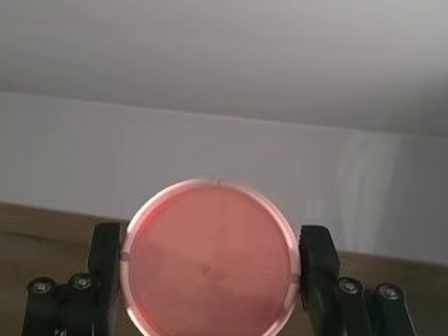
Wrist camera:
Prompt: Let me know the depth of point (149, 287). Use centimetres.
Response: 16.0 centimetres.

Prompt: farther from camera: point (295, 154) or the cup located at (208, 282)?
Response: Point (295, 154).

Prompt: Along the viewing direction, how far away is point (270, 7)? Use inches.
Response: 28.4 inches.

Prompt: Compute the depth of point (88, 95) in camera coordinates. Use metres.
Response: 1.085 metres.

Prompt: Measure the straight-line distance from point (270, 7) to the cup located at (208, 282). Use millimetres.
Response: 613 millimetres.

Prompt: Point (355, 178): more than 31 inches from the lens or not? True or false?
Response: True.

